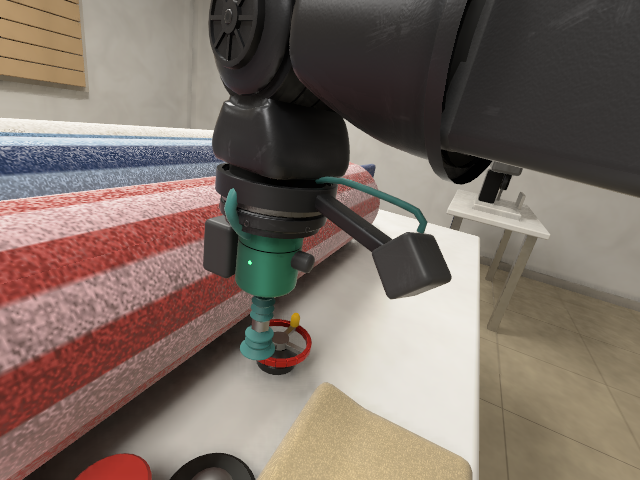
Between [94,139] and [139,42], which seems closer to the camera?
[94,139]

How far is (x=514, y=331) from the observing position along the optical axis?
2.286 meters

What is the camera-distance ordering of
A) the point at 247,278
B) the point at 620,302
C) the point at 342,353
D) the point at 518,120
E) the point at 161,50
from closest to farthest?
the point at 518,120
the point at 247,278
the point at 342,353
the point at 620,302
the point at 161,50

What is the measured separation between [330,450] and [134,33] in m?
4.758

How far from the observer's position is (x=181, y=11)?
4.137 m

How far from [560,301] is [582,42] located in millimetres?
3590

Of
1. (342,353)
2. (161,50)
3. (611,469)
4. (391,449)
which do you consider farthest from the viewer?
(161,50)

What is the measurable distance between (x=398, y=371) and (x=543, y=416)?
1.531 meters

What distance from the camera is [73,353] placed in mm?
266

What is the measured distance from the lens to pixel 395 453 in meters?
0.389

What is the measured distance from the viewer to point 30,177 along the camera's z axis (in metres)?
0.529

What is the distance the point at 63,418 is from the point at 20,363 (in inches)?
2.67

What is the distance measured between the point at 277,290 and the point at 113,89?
4.557 metres

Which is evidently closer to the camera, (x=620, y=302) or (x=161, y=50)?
(x=620, y=302)

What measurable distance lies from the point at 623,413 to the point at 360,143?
312.0 cm

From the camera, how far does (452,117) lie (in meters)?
0.089

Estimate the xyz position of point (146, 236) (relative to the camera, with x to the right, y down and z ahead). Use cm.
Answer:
(-18.8, -0.4, 34.9)

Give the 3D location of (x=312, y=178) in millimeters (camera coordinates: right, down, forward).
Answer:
(-4, -31, 164)

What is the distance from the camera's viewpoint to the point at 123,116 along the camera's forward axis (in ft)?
12.727

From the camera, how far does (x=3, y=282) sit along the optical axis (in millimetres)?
242

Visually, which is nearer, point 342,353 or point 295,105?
point 295,105

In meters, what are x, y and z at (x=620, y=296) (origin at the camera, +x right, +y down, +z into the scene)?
(2.850, 0.536, 3.052)

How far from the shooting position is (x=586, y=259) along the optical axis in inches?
122.25
